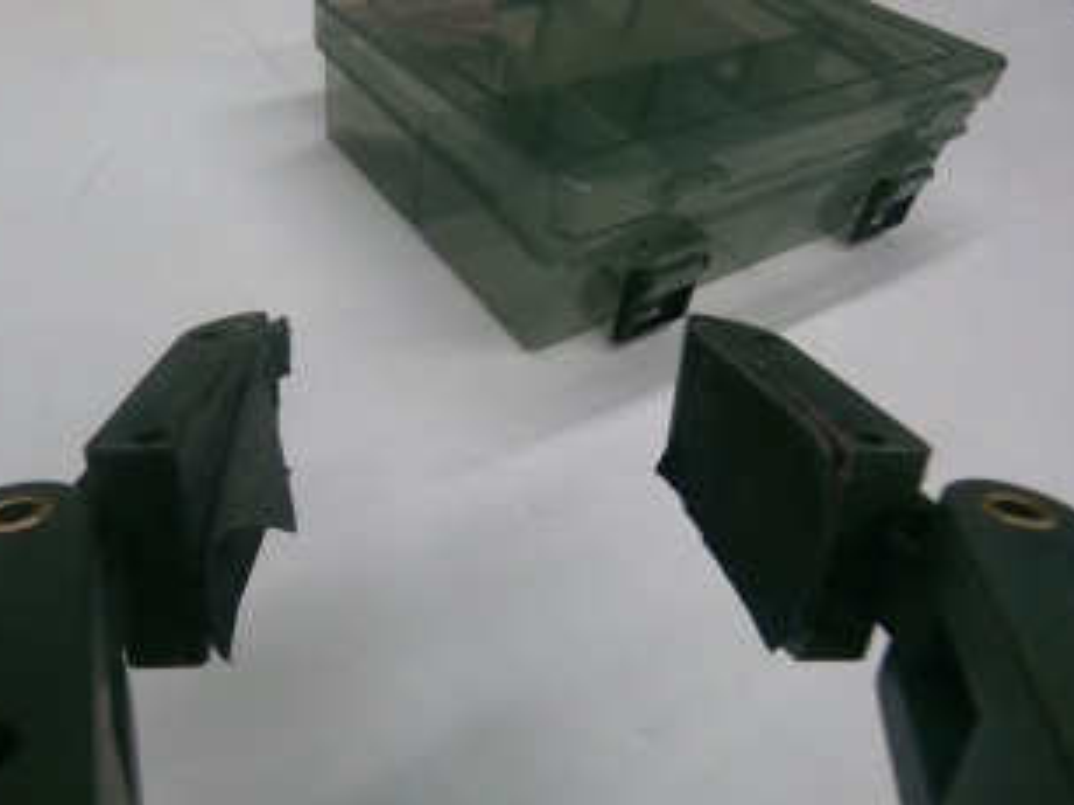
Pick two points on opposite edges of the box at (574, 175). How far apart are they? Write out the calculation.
True size ~ 19.1 cm
Endpoints: (369, 175), (928, 175)
Size in the image = 928 - 369 = 559 px
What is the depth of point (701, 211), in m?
0.209
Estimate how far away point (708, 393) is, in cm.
10.2
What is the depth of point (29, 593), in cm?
6.3
